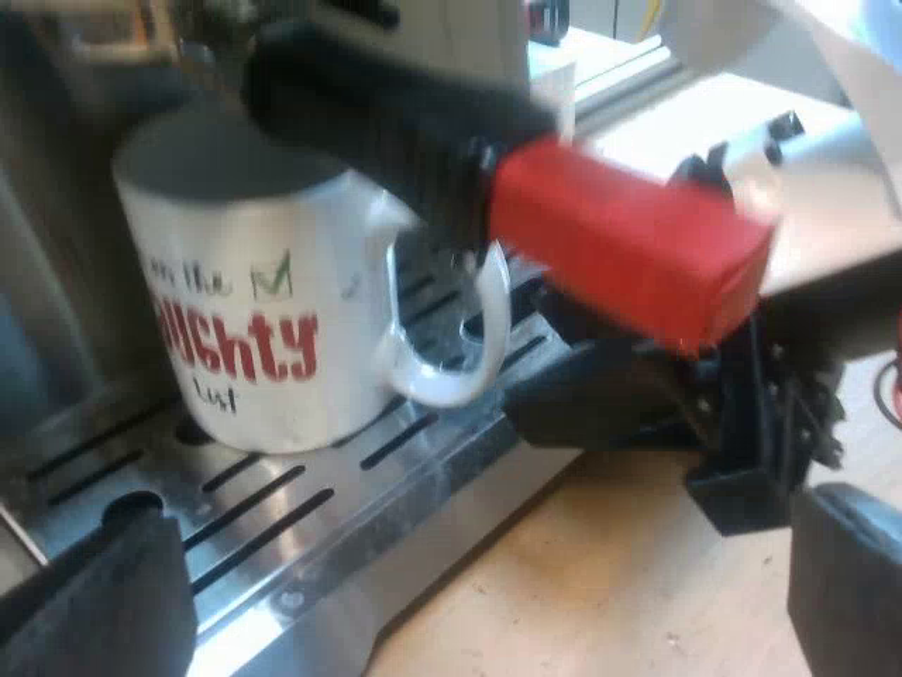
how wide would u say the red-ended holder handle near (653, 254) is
2.3 cm
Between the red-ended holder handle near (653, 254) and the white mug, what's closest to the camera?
the red-ended holder handle
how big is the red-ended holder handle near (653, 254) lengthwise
4.9 cm
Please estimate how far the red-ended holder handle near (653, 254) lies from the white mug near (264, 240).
13.5 cm
